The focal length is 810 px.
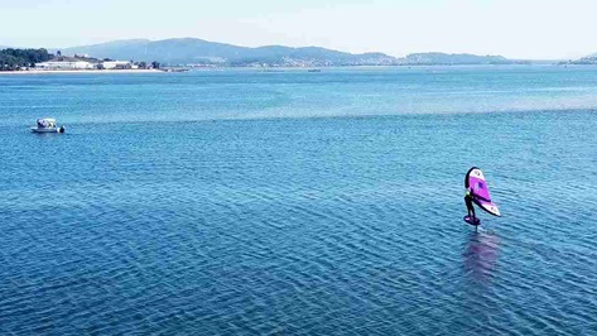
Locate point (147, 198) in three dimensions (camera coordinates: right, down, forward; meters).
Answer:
(-14.58, 3.00, 78.85)

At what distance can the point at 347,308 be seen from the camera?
45.3m

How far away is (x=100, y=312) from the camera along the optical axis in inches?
1790

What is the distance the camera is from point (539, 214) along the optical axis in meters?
67.7

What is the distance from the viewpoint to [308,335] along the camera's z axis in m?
41.5

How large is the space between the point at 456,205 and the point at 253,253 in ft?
77.5

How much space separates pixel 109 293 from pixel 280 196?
31.8 meters

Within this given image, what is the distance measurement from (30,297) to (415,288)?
22.9 metres

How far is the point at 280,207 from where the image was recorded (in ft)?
240

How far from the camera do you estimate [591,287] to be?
4750 centimetres

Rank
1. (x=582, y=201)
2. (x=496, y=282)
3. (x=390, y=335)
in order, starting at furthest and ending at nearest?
(x=582, y=201) → (x=496, y=282) → (x=390, y=335)

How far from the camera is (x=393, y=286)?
4932cm

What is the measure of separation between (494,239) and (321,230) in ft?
43.8

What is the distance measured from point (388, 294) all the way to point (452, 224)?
19592 mm

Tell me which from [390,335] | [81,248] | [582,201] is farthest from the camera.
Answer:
[582,201]

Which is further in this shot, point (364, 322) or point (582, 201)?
point (582, 201)

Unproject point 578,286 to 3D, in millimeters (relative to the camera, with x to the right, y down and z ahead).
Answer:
(16807, 7079, 47842)

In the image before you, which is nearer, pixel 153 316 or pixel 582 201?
pixel 153 316

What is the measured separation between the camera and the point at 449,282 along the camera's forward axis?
50.0 m

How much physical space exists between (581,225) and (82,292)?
124 feet

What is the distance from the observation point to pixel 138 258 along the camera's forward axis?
186 feet

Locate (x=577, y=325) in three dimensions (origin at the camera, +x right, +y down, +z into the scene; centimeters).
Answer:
(1454, 819, 4153)

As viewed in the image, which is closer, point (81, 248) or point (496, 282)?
point (496, 282)
